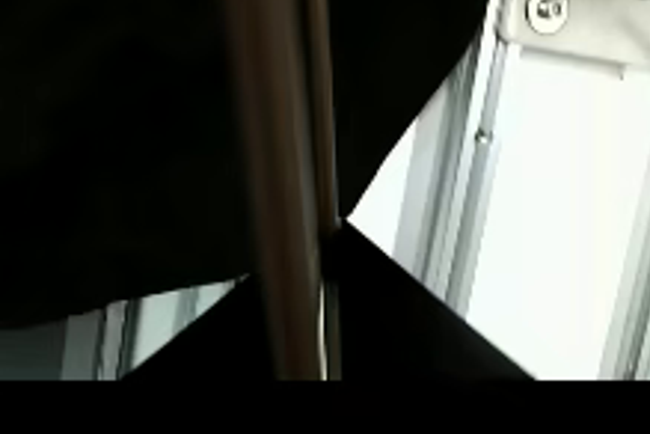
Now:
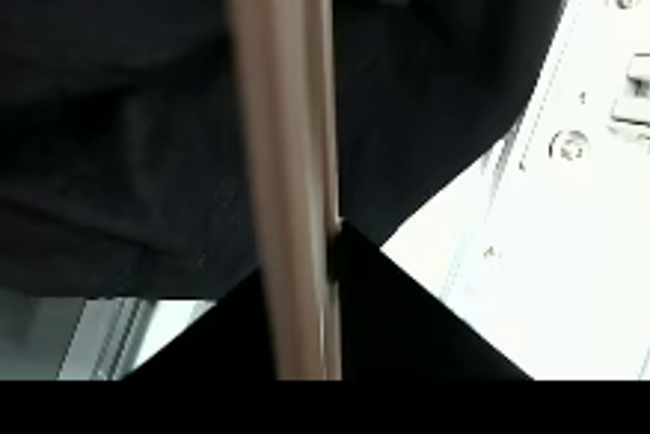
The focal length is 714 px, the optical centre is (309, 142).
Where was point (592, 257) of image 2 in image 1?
[591, 117]
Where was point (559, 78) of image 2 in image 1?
out of view
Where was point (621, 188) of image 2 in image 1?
[612, 38]
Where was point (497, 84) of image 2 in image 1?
out of view
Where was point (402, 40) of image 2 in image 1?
out of view
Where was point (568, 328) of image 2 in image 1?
[577, 195]
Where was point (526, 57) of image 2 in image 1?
out of view
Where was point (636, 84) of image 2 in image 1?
out of view
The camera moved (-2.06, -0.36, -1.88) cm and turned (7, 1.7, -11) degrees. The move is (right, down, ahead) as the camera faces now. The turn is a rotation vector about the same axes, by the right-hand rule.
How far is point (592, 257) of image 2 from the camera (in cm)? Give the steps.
In image 1: (591, 117)
Lens distortion: small
Corrected for the turn = (591, 117) rotated by (-7, -1.7, 11) degrees = (560, 256)
Parallax in x = 560 - 592 = -32 px
Pixels from centre = 560 - 309 = 251 px
Depth = (focal length * move right - pixels from centre * move ahead) / parallax = (714 * (-2.06) - 251 * (-1.88)) / (-32) = (-1470.84 - (-471.88)) / (-32) = -998.96 / (-32) = 31.2 cm
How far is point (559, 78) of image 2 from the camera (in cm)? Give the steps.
In image 1: out of view, so can't triangulate
Depth by eye: about 28.7 cm
